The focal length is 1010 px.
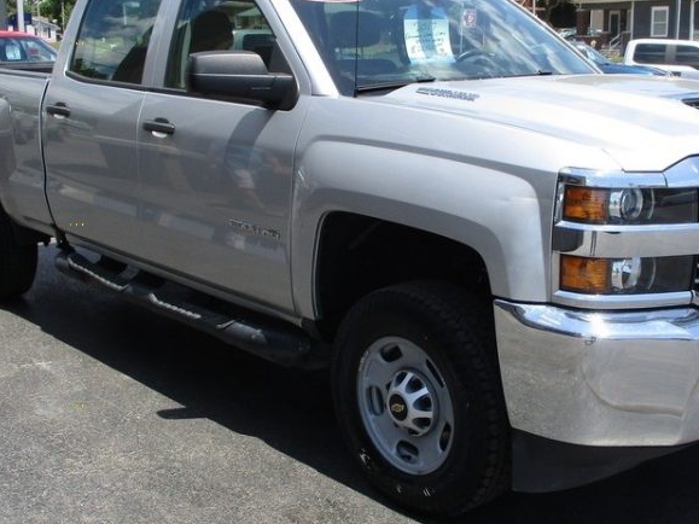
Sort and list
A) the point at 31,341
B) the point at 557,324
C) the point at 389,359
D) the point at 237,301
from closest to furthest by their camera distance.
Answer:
the point at 557,324
the point at 389,359
the point at 237,301
the point at 31,341

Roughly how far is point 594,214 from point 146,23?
2.94 m

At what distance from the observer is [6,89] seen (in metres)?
6.18

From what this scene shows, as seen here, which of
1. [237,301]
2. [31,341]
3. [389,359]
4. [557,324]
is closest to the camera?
[557,324]

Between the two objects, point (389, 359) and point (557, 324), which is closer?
point (557, 324)

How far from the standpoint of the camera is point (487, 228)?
328 cm

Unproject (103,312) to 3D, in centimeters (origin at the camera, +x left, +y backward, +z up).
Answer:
(162, -675, -33)

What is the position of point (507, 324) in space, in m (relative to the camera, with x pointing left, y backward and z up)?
(-0.51, -3.24, -0.20)

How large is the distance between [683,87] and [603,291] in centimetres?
140

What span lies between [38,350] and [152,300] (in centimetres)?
121

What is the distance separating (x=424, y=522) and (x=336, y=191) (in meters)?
1.29

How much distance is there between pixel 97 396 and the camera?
16.9 feet

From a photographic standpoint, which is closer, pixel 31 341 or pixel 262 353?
pixel 262 353

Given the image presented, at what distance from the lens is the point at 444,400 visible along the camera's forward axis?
11.8 feet

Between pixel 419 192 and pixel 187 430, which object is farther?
pixel 187 430

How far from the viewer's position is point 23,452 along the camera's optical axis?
14.6 ft

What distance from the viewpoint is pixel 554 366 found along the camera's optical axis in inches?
123

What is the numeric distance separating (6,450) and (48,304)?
2.56m

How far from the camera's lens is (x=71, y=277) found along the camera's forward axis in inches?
226

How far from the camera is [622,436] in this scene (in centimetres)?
317

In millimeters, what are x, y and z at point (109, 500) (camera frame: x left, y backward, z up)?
(929, -3991, -924)

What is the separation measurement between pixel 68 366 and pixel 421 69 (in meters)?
2.65

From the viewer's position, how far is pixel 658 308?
3152mm
